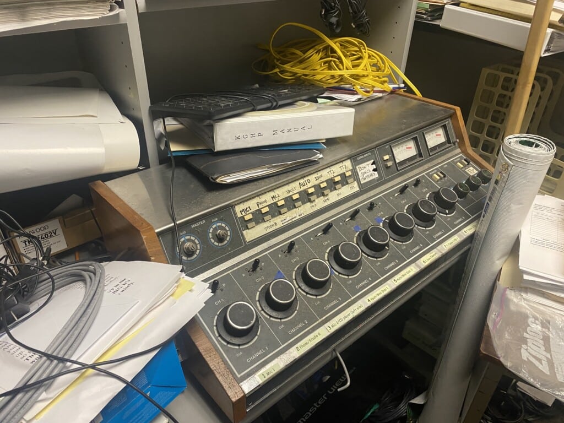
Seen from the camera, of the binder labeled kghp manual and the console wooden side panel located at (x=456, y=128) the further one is the console wooden side panel.
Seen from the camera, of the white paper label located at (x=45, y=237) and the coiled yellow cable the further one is the coiled yellow cable.
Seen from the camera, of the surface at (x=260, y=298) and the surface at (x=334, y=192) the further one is the surface at (x=334, y=192).
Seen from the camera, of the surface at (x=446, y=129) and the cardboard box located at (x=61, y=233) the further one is the surface at (x=446, y=129).
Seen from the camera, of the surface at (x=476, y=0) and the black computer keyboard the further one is the surface at (x=476, y=0).
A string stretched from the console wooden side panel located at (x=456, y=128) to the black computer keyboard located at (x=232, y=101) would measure 26.0in.
